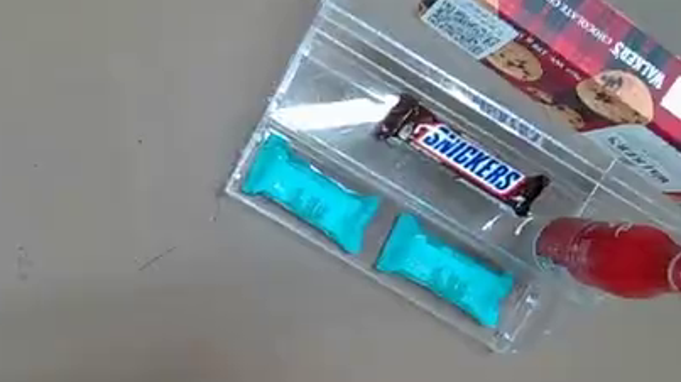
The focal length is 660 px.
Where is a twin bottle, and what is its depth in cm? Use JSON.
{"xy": [639, 262], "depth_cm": 41.7}
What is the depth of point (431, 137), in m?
0.524
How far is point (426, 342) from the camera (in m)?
0.640
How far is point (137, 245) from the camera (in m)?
0.633
